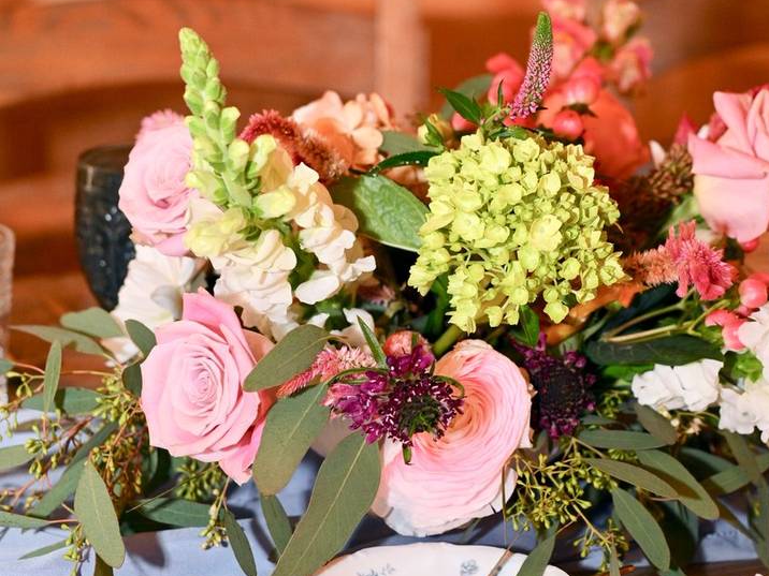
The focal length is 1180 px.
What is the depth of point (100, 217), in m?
0.950
